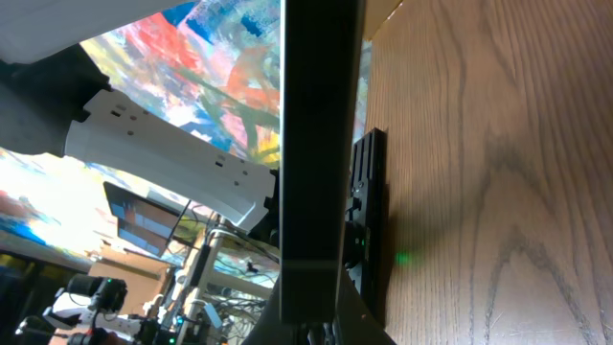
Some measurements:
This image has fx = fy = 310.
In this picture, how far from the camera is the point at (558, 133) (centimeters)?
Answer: 25.7
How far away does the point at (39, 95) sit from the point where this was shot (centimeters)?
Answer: 25.0
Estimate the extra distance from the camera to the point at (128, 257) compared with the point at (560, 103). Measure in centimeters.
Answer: 297.2
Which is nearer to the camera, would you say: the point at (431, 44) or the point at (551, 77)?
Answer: point at (551, 77)
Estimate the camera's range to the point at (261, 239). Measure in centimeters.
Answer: 33.6
